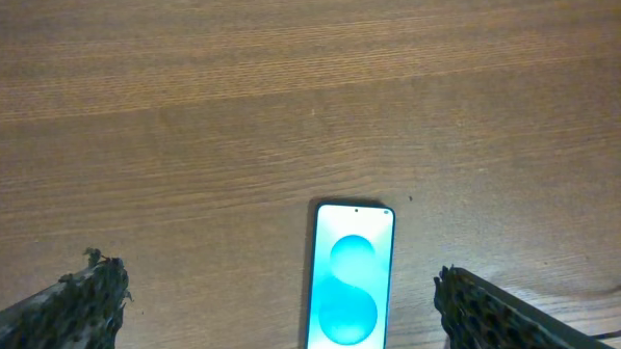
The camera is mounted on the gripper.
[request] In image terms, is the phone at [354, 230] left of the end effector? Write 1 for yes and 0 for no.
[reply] 0
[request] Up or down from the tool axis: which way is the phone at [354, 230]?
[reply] down
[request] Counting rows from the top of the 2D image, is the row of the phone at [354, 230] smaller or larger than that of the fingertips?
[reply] smaller
